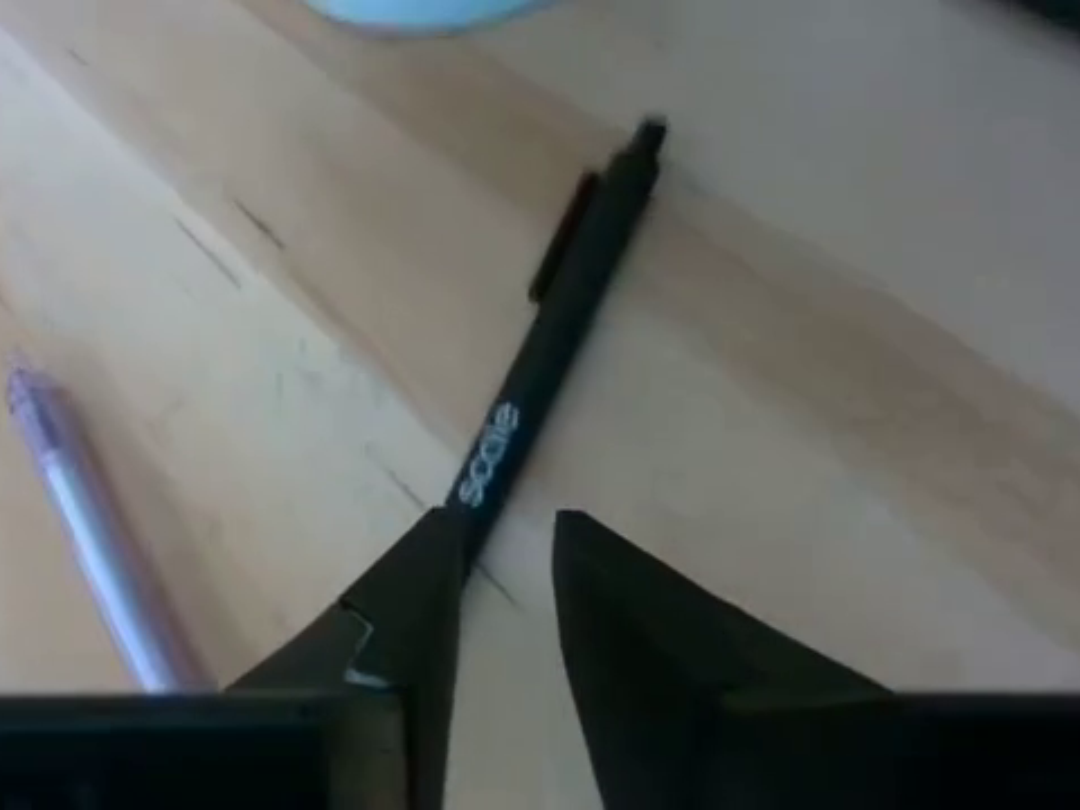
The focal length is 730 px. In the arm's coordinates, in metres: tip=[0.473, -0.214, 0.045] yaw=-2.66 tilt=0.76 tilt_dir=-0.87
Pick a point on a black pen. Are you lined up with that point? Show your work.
Black pen: pixel (552, 338)
Where the gripper would land, going straight down: (524, 566)
Gap right in the image ≈ 0.008 m
Gap up in the image ≈ 0.041 m
Image right, in the arm's axes = (cos(yaw), sin(yaw)) = (cos(-2.66), sin(-2.66)) = (-0.886, -0.463)
Image up, in the arm's axes = (-sin(yaw), cos(yaw)) = (0.463, -0.886)
Move = gap right * image right + gap up * image up = 0.008 * (-0.886, -0.463) + 0.041 * (0.463, -0.886) = (0.012, -0.040) m
Goal = tip + move = (0.473, -0.214) + (0.012, -0.040) = (0.485, -0.254) m
Distance to move = sqrt(0.012^2 + (-0.040)^2) = 0.042 m
Lined up (within 0.02 m)? 0.042 >= 0.02, so no
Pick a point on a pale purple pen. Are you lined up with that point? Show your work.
Pale purple pen: pixel (86, 529)
Where the gripper would land, going straight down: (524, 566)
Gap right in the image ≈ -0.086 m
Gap up in the image ≈ 0.010 m
Image right, in the arm's axes = (cos(yaw), sin(yaw)) = (cos(-2.66), sin(-2.66)) = (-0.886, -0.463)
Image up, in the arm's axes = (-sin(yaw), cos(yaw)) = (0.463, -0.886)
Move = gap right * image right + gap up * image up = -0.086 * (-0.886, -0.463) + 0.010 * (0.463, -0.886) = (0.081, 0.031) m
Goal = tip + move = (0.473, -0.214) + (0.081, 0.031) = (0.554, -0.183) m
Distance to move = sqrt(0.081^2 + 0.031^2) = 0.087 m
Lined up (within 0.02 m)? 0.087 >= 0.02, so no
